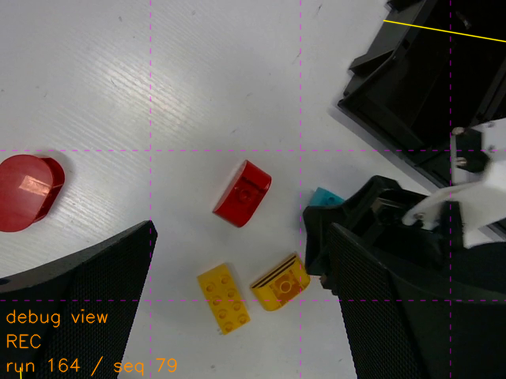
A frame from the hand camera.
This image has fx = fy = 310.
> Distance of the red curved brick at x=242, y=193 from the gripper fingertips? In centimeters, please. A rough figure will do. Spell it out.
Fifteen centimetres.
